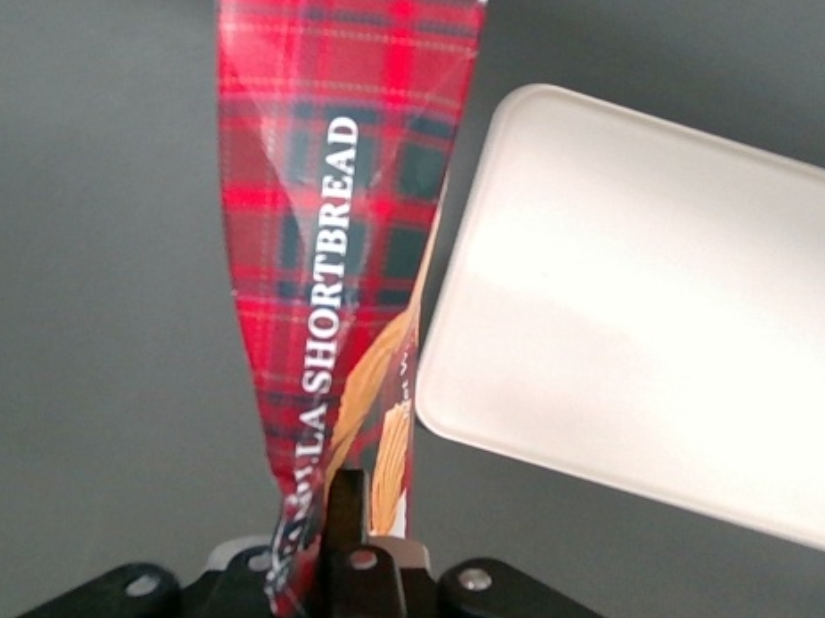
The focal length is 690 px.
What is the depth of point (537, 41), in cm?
49.2
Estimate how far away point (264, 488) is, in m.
0.53
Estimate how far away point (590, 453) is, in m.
0.52
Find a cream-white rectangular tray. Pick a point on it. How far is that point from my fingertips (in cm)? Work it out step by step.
Where the fingertips would meet: at (323, 501), depth ≈ 16.3 cm
Cream-white rectangular tray: at (686, 319), depth ≈ 50.9 cm
Forward = object depth - fingertip depth = 50.9 - 16.3 = 34.6 cm
Right of the fingertips ≈ 24.3 cm
Down from the fingertips ≈ -2.3 cm
Straight-line distance = √(forward² + right² + down²) = √(34.6² + 24.3² + (-2.3)²) = 42.3 cm
